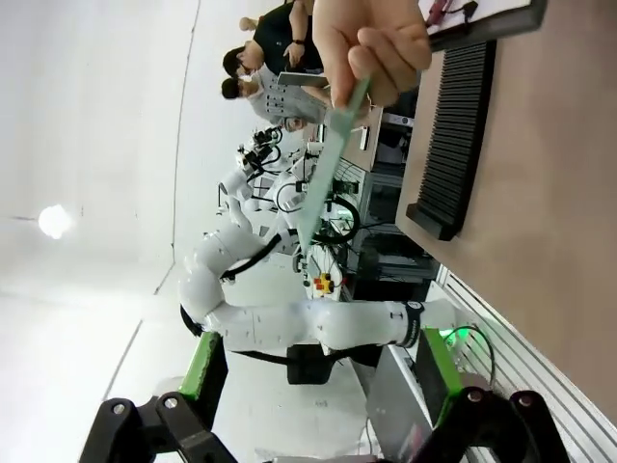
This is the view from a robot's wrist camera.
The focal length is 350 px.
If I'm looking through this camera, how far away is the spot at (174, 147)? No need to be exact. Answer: ~4.7 m.
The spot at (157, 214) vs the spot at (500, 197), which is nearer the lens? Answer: The spot at (500, 197).
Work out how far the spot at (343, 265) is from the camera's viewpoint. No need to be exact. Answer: ~2.0 m.
